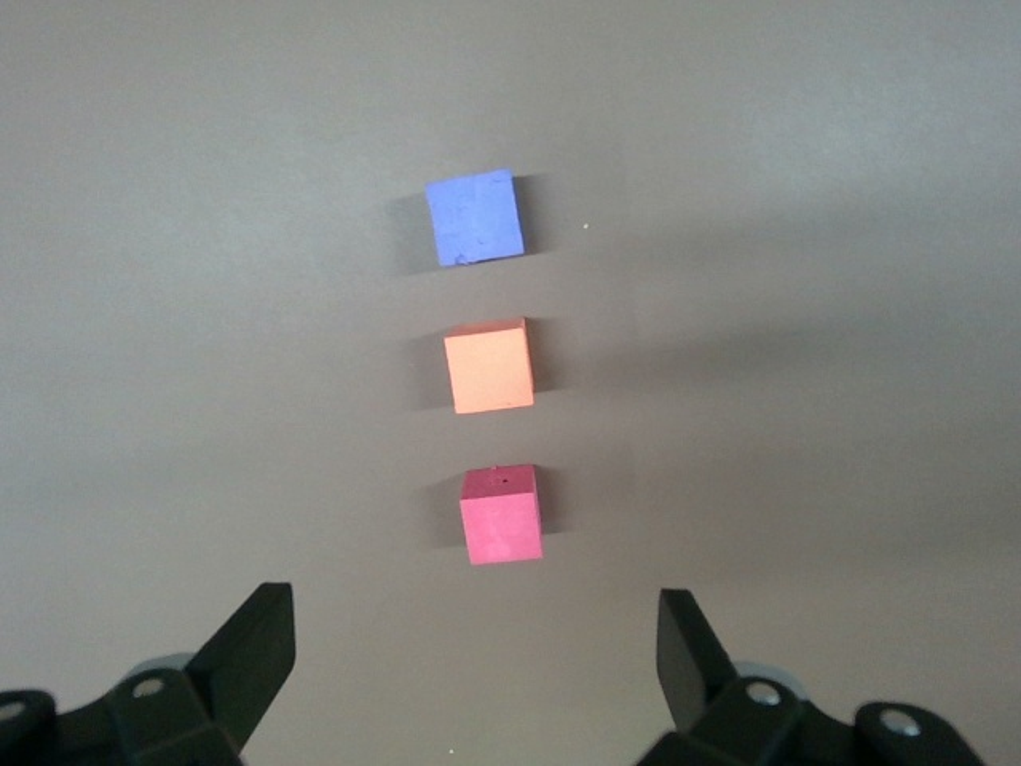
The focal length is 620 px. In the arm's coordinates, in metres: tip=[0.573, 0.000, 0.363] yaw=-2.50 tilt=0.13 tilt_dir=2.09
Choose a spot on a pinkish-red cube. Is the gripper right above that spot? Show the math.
Pinkish-red cube: at (500, 514)
Where the gripper would land: (508, 385)
Offset right in the picture ≈ -0.009 m
Offset up in the picture ≈ -0.108 m
Picture right, in the arm's axes = (cos(yaw), sin(yaw)) = (cos(-2.50), sin(-2.50)) = (-0.801, -0.598)
Picture up, in the arm's axes = (-sin(yaw), cos(yaw)) = (0.598, -0.801)
Move = offset right * picture right + offset up * picture up = -0.009 * (-0.801, -0.598) + (-0.108) * (0.598, -0.801) = (-0.057, 0.092) m
Target = tip + move = (0.573, 0.000) + (-0.057, 0.092) = (0.516, 0.092) m
Distance to move = sqrt((-0.057)^2 + 0.092^2) = 0.108 m
Lined up (within 0.02 m)? 0.108 >= 0.02, so no
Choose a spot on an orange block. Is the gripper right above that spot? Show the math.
Orange block: at (490, 369)
Where the gripper would land: (508, 385)
Offset right in the picture ≈ -0.013 m
Offset up in the picture ≈ 0.013 m
Picture right, in the arm's axes = (cos(yaw), sin(yaw)) = (cos(-2.50), sin(-2.50)) = (-0.801, -0.598)
Picture up, in the arm's axes = (-sin(yaw), cos(yaw)) = (0.598, -0.801)
Move = offset right * picture right + offset up * picture up = -0.013 * (-0.801, -0.598) + 0.013 * (0.598, -0.801) = (0.018, -0.003) m
Target = tip + move = (0.573, 0.000) + (0.018, -0.003) = (0.591, -0.003) m
Distance to move = sqrt(0.018^2 + (-0.003)^2) = 0.018 m
Lined up (within 0.02 m)? 0.018 < 0.02, so yes
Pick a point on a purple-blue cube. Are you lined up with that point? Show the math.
Purple-blue cube: at (473, 217)
Where the gripper would land: (508, 385)
Offset right in the picture ≈ -0.022 m
Offset up in the picture ≈ 0.123 m
Picture right, in the arm's axes = (cos(yaw), sin(yaw)) = (cos(-2.50), sin(-2.50)) = (-0.801, -0.598)
Picture up, in the arm's axes = (-sin(yaw), cos(yaw)) = (0.598, -0.801)
Move = offset right * picture right + offset up * picture up = -0.022 * (-0.801, -0.598) + 0.123 * (0.598, -0.801) = (0.091, -0.085) m
Target = tip + move = (0.573, 0.000) + (0.091, -0.085) = (0.664, -0.085) m
Distance to move = sqrt(0.091^2 + (-0.085)^2) = 0.125 m
Lined up (within 0.02 m)? 0.125 >= 0.02, so no
